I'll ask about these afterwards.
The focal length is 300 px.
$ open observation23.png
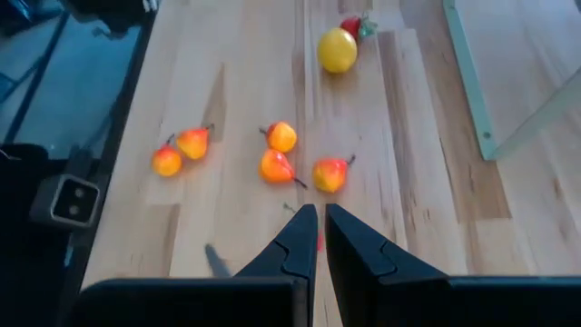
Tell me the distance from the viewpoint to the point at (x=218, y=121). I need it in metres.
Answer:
0.341
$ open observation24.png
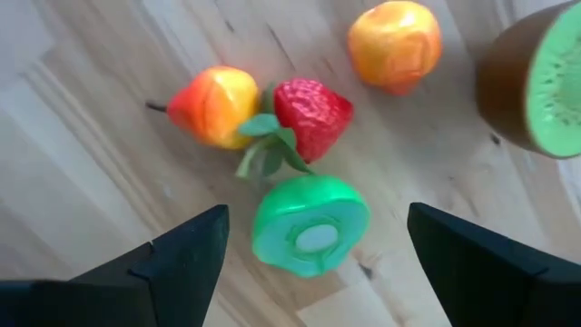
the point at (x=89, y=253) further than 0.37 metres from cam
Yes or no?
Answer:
No
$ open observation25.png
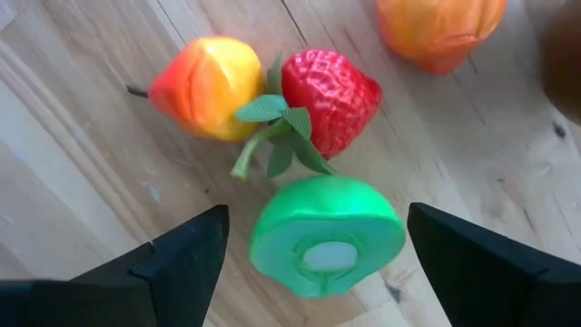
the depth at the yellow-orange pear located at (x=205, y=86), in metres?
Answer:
0.075
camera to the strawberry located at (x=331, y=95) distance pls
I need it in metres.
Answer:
0.075
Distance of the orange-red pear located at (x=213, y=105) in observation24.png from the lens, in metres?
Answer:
0.098
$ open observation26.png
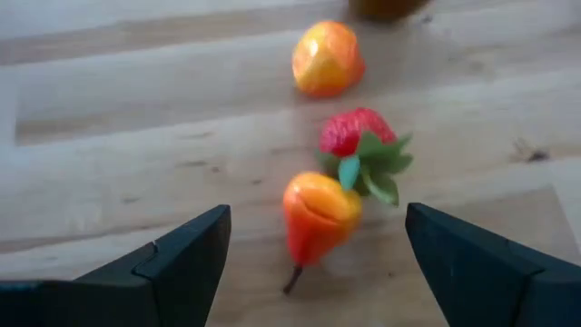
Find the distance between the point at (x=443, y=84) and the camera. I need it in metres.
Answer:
0.152
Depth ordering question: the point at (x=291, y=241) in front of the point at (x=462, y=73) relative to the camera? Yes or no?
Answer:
Yes
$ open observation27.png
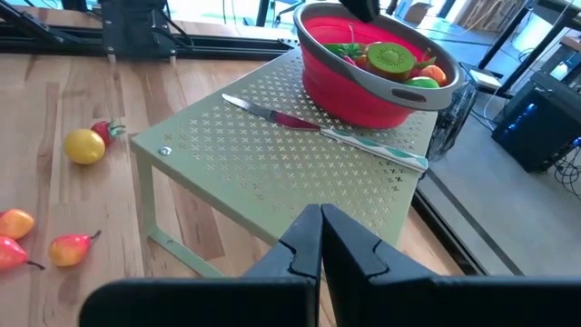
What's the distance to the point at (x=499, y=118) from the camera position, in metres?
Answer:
2.687
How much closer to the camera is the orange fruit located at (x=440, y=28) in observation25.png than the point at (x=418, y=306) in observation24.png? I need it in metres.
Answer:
0.094
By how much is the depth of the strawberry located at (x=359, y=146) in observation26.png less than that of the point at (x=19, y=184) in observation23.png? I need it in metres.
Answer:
0.249
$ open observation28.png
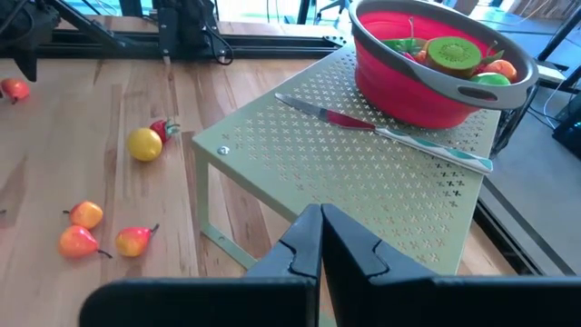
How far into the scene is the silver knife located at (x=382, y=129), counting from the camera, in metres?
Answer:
0.304
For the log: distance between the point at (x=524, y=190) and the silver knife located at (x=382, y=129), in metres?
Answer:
2.094
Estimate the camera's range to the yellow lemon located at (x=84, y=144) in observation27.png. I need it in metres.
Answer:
0.364
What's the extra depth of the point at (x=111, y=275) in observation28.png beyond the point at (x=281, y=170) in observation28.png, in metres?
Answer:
0.060
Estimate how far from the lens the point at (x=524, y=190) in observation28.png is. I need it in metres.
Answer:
1.865
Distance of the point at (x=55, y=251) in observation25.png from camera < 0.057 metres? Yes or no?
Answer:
No
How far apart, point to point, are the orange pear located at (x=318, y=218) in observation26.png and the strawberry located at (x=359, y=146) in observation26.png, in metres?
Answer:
0.030
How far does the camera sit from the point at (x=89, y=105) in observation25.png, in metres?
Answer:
0.105
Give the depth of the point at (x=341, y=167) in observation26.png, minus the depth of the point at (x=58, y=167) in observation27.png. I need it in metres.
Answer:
-0.258
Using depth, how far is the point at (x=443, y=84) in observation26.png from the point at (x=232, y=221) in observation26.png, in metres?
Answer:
0.126
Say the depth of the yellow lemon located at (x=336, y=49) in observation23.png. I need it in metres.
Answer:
0.309
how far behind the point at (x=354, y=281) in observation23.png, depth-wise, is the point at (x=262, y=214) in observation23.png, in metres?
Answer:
0.216
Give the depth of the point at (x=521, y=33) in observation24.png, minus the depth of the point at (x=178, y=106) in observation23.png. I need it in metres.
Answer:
-0.263
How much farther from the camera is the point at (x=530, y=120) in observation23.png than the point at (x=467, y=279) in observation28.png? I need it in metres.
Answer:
0.164
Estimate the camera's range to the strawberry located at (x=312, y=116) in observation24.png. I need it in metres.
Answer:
0.100
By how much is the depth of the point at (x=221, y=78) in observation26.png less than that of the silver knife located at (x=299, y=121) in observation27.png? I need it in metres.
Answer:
0.166
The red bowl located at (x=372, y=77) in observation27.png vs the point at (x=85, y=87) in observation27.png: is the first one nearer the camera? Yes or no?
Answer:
Yes
